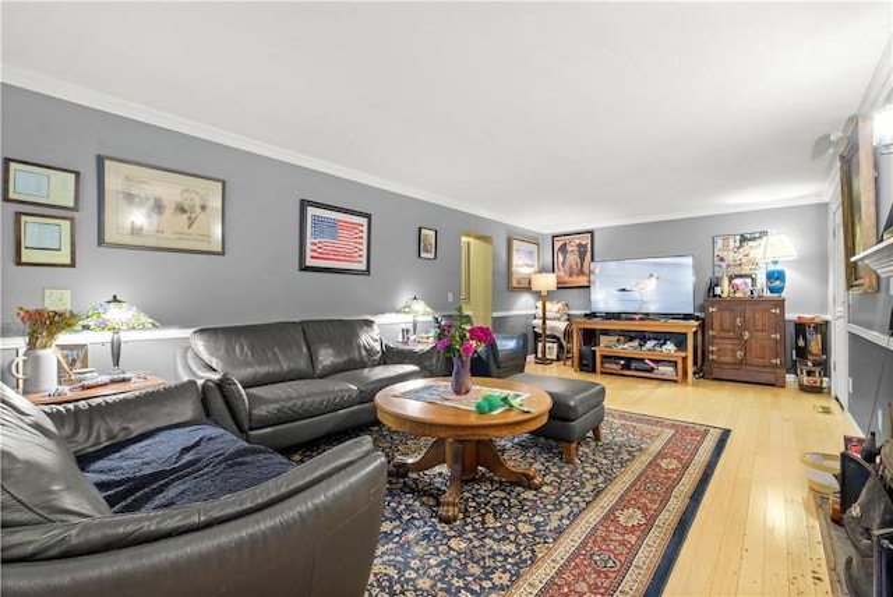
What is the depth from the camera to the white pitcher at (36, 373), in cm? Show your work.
Edge pixels: (9, 370), (58, 370)
Actual span parallel to the image plane ≈ 25.2 cm
Apparent span = 58 − 9 = 49 px
Focal length ≈ 410 px
Distance from the camera = focal length × actual span / apparent span = 410 × 25.2 / 49 = 210.9 cm
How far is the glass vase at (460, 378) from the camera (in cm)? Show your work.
Edge pixels: (461, 357), (461, 395)
Actual span parallel to the image plane ≈ 22.7 cm
Apparent span = 395 − 357 = 38 px
Distance from the camera = focal length × actual span / apparent span = 410 × 22.7 / 38 = 244.9 cm
